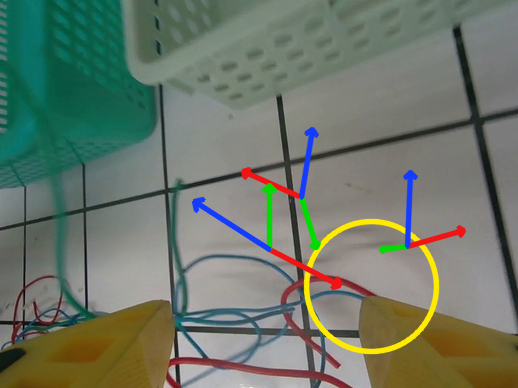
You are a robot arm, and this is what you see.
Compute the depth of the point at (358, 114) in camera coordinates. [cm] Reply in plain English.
Judging by eye, the point at (358, 114) is 18.0 cm from the camera.
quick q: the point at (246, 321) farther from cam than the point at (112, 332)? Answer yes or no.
Yes.
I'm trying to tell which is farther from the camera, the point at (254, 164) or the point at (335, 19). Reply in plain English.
When the point at (254, 164) and the point at (335, 19) are compared by camera distance, the farther is the point at (254, 164).
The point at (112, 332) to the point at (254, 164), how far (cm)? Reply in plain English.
The direct distance between the point at (112, 332) and the point at (254, 164) works out to 15.0 cm.
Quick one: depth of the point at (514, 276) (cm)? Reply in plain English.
The point at (514, 276) sits 14.0 cm from the camera.
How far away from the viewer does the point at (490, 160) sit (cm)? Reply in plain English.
Seen from the camera, the point at (490, 160) lies at a depth of 14.9 cm.
